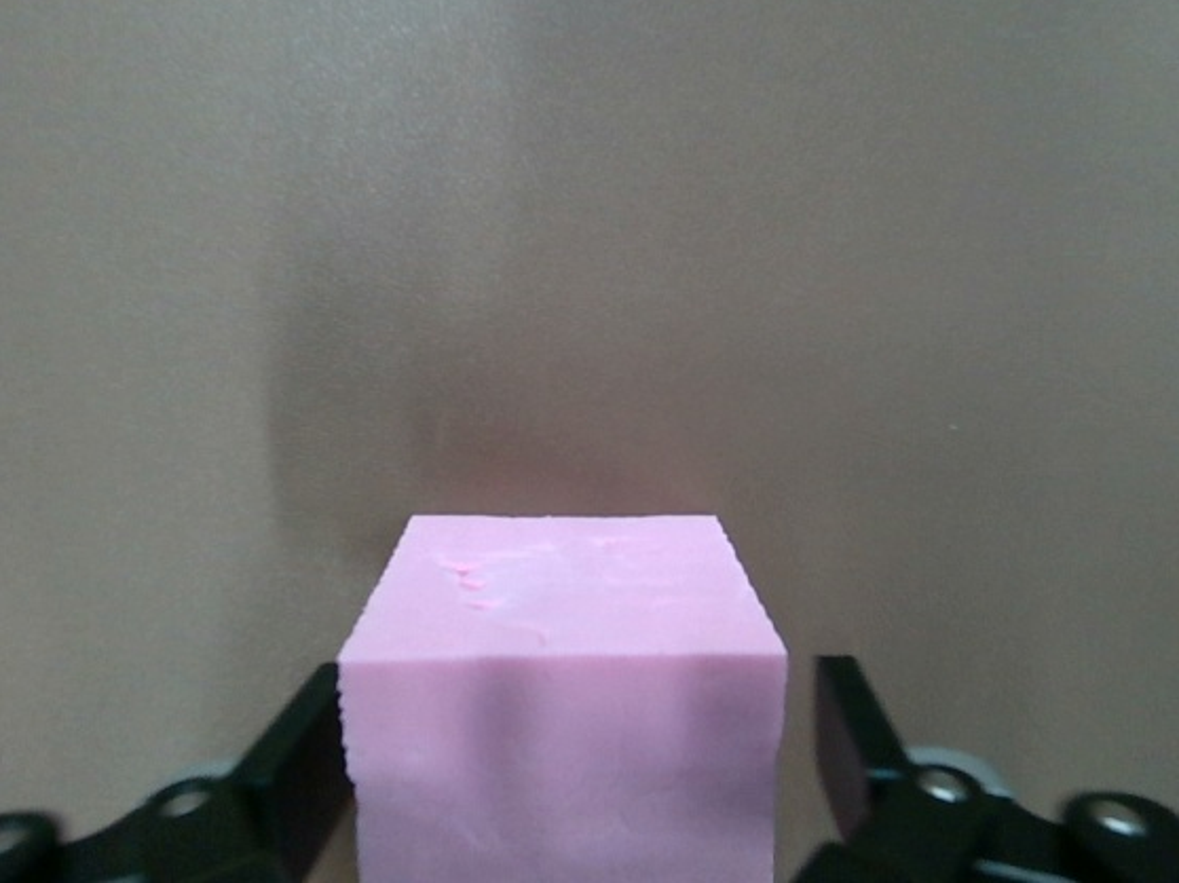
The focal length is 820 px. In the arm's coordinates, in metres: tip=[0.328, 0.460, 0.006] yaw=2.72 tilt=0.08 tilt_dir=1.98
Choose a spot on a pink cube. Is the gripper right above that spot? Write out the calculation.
Pink cube: at (565, 715)
Where the gripper would land: (589, 676)
Gap right in the image ≈ -0.003 m
Gap up in the image ≈ 0.021 m (measured parallel to the ground, though from here the point appears below the landing spot)
Image right, in the arm's axes = (cos(yaw), sin(yaw)) = (cos(2.72), sin(2.72)) = (-0.912, 0.409)
Image up, in the arm's axes = (-sin(yaw), cos(yaw)) = (-0.409, -0.912)
Move = gap right × image right + gap up × image up = -0.003 × (-0.912, 0.409) + 0.021 × (-0.409, -0.912) = (-0.006, -0.020) m
New position = tip + move = (0.328, 0.460) + (-0.006, -0.020) = (0.322, 0.440) m
Length of the move = √((-0.006)² + (-0.020)²) = 0.021 m
Lined up (within 0.02 m)? 0.021 ≥ 0.02, so no
